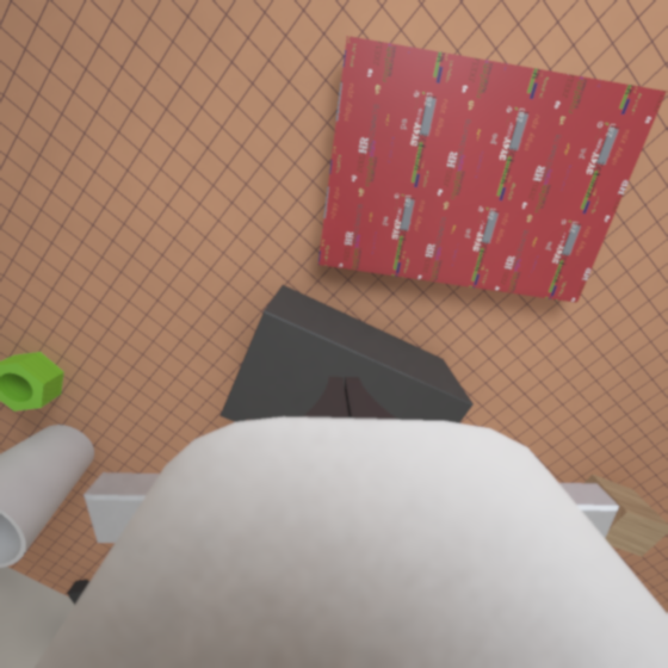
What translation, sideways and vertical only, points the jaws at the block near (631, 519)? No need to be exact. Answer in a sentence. In the plane perpendicular to the gripper's axis, the tool must move to align with the block near (631, 519) by 232mm to the right and 177mm down.
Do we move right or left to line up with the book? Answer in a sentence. For alignment with the book, the direction of travel is right.
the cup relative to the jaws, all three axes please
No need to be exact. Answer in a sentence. Measured from the fingertips in the gripper frame, the cup lies 212mm to the left, 131mm down and 92mm forward.
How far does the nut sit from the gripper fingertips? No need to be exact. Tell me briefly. Distance from the fingertips to the nut: 267mm.
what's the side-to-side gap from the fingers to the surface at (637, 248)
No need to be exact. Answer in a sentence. The side-to-side move that centers the gripper on the surface at (637, 248) is 204mm to the right.
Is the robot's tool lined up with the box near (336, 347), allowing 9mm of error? no
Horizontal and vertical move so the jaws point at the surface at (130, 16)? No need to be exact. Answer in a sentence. In the plane perpendicular to the gripper's axis, the tool must move to align with the surface at (130, 16) by 115mm to the left and 153mm up.
